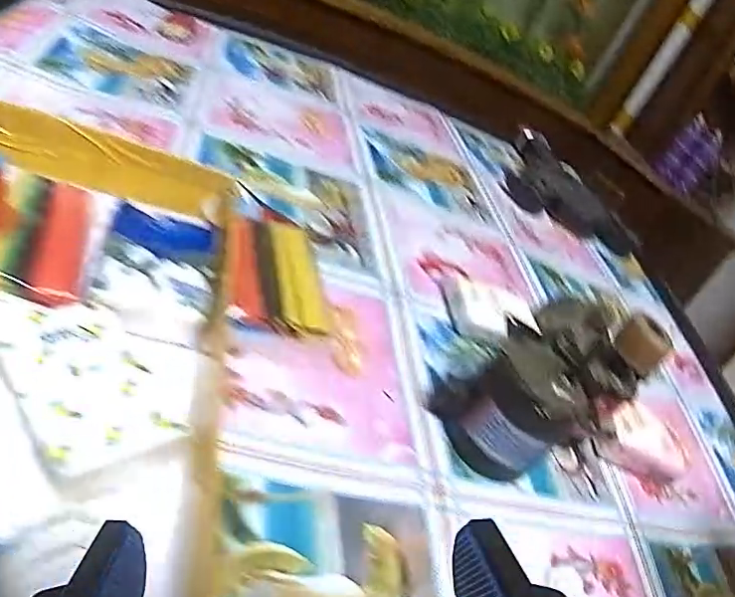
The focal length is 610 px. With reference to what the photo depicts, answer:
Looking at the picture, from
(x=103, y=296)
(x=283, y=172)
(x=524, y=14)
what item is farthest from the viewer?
(x=524, y=14)

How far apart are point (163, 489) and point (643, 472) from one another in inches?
12.17

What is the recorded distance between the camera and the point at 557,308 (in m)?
0.416

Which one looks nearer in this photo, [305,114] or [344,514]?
[344,514]

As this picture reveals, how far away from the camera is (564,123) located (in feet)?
4.904

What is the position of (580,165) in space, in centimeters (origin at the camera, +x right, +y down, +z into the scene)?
(57.5, -36.6, 156.6)

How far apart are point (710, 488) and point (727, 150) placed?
1523 millimetres

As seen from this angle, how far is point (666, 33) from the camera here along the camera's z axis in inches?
54.30

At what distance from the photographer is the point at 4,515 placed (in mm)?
161

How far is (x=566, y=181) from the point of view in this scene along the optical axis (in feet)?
2.312

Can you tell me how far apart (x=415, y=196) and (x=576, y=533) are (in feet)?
1.026

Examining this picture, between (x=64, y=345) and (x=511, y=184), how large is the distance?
0.531m

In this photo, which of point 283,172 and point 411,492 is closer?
point 411,492

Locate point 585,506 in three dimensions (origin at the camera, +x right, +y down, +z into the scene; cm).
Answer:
(12.8, 11.6, 32.5)

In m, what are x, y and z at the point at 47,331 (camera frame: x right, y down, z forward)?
(-0.117, 0.010, 0.204)

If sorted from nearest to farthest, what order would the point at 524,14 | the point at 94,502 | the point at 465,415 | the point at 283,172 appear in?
the point at 94,502 < the point at 465,415 < the point at 283,172 < the point at 524,14

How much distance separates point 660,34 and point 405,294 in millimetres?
1428

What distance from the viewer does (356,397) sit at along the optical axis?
300 millimetres

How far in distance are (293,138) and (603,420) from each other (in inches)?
12.75

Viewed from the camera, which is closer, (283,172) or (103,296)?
(103,296)

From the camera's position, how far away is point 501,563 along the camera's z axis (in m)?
0.095

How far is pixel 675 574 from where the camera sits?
1.050ft

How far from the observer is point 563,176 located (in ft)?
2.331
